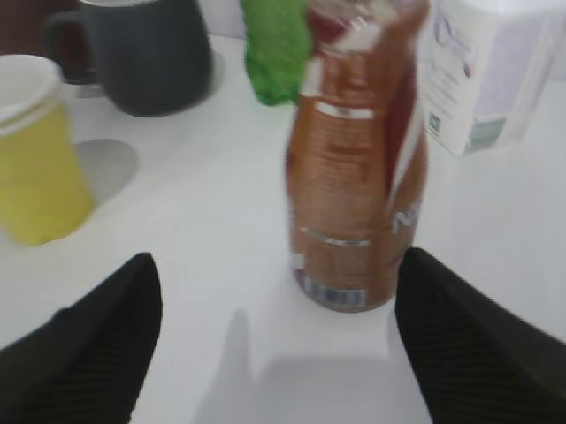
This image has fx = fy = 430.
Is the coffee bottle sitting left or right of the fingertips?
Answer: Right
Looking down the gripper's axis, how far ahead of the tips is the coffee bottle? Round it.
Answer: 2 cm
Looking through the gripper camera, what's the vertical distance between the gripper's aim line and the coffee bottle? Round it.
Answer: Up by 3 cm
